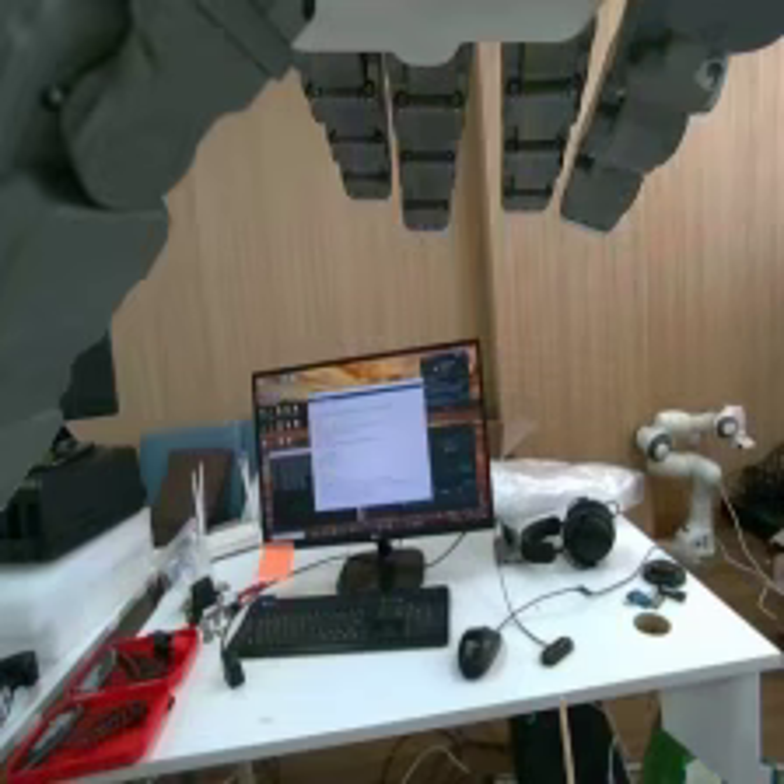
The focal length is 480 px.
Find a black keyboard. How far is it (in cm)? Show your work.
Location: (344, 624)
Endpoints: (238, 628), (445, 617)
Apparent span = √((445 - 238)² + (628 - 617)²) = 207 px
Real span ≈ 41.8 cm
Depth = focal length · real span / apparent span = 480 · 41.8 / 207 = 96.9 cm
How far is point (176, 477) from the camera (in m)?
2.25
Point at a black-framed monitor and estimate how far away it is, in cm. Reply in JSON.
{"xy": [372, 439], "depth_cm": 108.2}
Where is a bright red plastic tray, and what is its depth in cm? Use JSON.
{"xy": [141, 729], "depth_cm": 75.1}
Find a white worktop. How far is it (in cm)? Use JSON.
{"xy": [334, 712], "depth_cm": 75.9}
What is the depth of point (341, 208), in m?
2.65
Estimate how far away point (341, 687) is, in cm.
80.5
